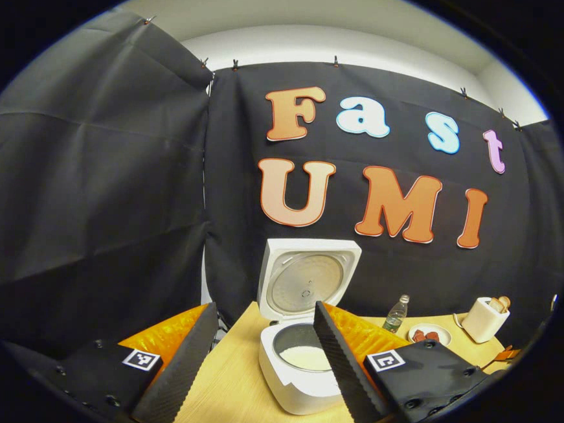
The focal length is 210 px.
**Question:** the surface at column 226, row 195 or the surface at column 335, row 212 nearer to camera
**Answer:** surface at column 335, row 212

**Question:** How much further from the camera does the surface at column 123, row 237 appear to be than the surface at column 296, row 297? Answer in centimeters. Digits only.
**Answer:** 6.3

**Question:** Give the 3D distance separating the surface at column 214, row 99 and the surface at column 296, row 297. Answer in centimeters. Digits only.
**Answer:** 107.4

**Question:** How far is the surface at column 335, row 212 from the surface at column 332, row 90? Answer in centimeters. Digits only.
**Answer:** 64.1

